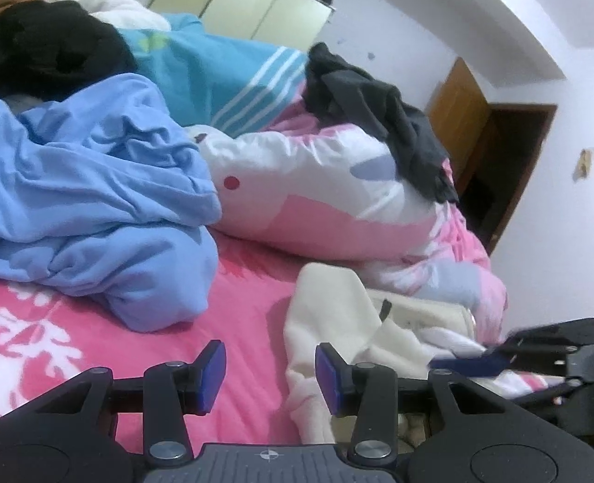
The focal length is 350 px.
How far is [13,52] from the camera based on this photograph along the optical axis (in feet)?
0.576

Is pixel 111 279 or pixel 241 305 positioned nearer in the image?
pixel 111 279

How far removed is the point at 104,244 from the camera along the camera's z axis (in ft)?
0.620

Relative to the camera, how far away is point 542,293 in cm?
159.9

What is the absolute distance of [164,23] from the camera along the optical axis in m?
0.535

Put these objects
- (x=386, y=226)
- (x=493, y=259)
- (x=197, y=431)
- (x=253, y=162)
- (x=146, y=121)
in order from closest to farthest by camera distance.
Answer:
1. (x=197, y=431)
2. (x=146, y=121)
3. (x=253, y=162)
4. (x=386, y=226)
5. (x=493, y=259)

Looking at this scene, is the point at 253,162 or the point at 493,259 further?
the point at 493,259

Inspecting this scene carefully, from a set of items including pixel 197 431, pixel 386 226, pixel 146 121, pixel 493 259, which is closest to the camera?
pixel 197 431

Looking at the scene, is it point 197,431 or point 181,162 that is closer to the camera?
point 197,431

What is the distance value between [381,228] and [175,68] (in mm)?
380

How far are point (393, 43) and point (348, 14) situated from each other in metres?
0.412

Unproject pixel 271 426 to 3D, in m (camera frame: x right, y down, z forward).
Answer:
(-0.014, 0.112, 0.190)

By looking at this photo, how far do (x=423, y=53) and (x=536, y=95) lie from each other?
0.982 metres

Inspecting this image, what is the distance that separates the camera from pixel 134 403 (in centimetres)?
8.1

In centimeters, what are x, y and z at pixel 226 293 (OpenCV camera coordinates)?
(-7.0, 5.2, 34.3)

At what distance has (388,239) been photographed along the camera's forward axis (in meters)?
0.524

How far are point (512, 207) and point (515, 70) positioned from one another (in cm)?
137.9

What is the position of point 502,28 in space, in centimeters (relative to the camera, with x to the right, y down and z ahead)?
(159.4, -166.3, 195.0)

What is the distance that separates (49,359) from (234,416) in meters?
0.110

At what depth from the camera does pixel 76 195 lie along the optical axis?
18.2cm

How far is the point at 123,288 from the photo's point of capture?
0.200 metres

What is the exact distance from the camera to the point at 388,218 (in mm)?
495

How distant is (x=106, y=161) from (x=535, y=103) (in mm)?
2944
